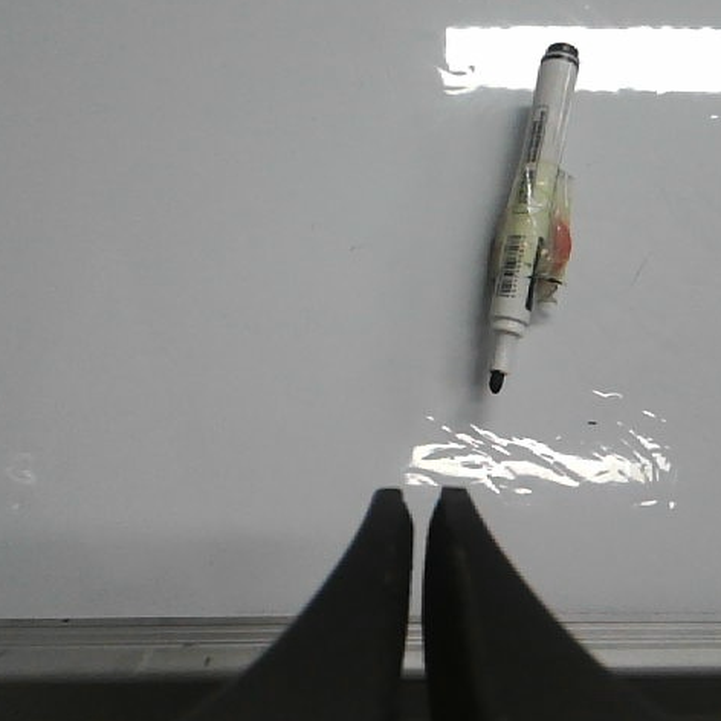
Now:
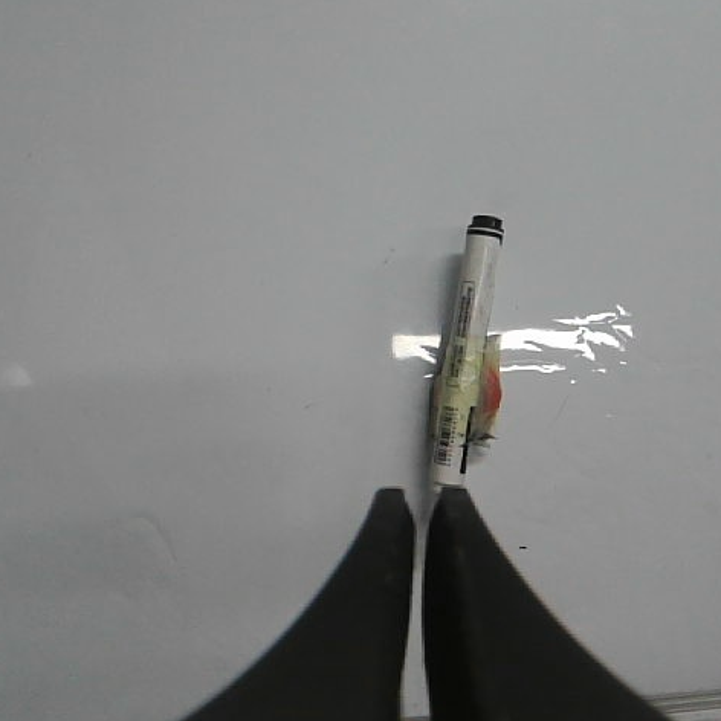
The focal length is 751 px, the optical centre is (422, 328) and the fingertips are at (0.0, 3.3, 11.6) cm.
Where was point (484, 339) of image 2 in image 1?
[557, 170]
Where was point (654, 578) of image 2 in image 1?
out of view
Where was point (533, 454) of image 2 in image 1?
[606, 320]
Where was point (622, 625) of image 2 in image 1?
[714, 527]
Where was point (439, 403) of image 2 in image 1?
[504, 236]
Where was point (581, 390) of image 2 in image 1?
[659, 257]
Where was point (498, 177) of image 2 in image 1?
[575, 20]
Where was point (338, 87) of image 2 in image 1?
out of view
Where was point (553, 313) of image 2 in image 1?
[629, 173]
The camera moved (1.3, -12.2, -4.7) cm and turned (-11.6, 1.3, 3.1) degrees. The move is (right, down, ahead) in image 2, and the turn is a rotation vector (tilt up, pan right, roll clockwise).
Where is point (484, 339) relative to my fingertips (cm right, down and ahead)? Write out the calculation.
In image 1: (557, 170)
Lens distortion: small
Corrected for the turn = (557, 170) rotated by (11.6, -1.3, -3.1) degrees = (534, -5)
Disparity in y = -5 - 339 = -344 px
Pixels from centre = -5 - 328 = -333 px
Depth = (focal length * move down - pixels from centre * move ahead) / disparity = (751 * (-12.2) - (-333) * (-4.7)) / (-344) = (-9162.2 - 1565.1) / (-344) = -10727.3 / (-344) = 31.2 cm
Right of the camera = (x - centre x) * depth / focal length = (484 - 422) * 31.2 / 751 = 2.6 cm
Down from the camera = (y - centre y) * depth / focal length = (339 - 328) * 31.2 / 751 = 0.5 cm
Offset = (right, down, depth) - fingertips = (2.6, 0.5, 31.2) - (0.0, 3.3, 11.6) = (2.6, -2.8, 19.6) cm
If I closed now, would that point be between the fingertips? no
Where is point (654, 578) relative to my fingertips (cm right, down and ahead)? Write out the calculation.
In image 1: out of view, so can't triangulate
Estimated depth ≈ 33.8 cm
Right of the camera ≈ 10.3 cm
Down from the camera ≈ 11.1 cm
Offset = (right, down, depth) - fingertips = (10.3, 11.1, 33.8) - (0.0, 3.3, 11.6) = (10.3, 7.8, 22.2) cm
If I closed now, would that point be between the fingertips? no
